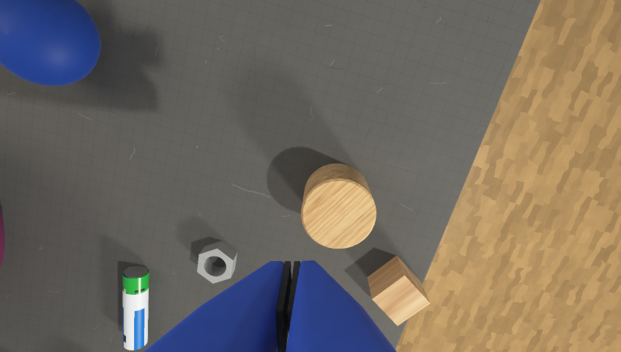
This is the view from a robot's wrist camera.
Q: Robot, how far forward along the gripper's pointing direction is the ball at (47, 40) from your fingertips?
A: 9.8cm
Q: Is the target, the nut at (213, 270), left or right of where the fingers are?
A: left
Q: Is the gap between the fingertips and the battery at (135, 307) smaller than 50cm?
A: yes
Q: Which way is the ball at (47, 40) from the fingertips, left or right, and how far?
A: 13.8cm to the left
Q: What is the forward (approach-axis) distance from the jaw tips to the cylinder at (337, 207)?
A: 10.8cm
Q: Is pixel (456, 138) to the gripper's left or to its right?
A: right
